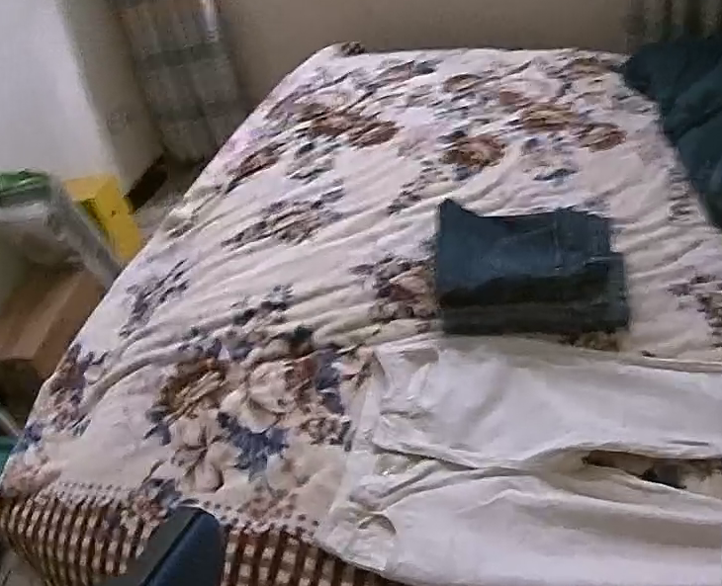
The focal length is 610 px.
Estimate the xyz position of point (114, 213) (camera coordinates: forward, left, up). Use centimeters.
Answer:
(193.6, 85.3, 27.4)

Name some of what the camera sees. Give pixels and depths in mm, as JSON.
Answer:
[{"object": "green-topped bag", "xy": [24, 215], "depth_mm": 1591}, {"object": "bed", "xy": [291, 275], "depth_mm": 1115}, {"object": "yellow box", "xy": [108, 210], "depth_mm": 1903}]

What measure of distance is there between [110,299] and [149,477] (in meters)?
0.53

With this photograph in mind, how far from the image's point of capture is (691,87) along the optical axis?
1181 mm

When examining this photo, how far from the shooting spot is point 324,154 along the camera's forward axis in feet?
4.74

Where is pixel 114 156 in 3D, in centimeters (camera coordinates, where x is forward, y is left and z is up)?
(228.8, 102.6, 55.8)

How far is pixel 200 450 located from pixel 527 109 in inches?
44.05

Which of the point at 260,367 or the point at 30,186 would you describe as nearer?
the point at 260,367

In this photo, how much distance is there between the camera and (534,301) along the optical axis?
2.940ft

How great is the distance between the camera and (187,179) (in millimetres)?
2476

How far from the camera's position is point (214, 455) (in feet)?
2.80

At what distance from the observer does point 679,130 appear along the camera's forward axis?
1179 millimetres

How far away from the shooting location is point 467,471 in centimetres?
75.4

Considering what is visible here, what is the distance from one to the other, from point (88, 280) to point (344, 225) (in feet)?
3.36

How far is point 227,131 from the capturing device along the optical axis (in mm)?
2396

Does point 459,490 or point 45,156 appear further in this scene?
point 45,156

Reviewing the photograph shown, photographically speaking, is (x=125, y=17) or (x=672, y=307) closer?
(x=672, y=307)

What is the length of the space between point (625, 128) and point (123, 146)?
6.315 ft
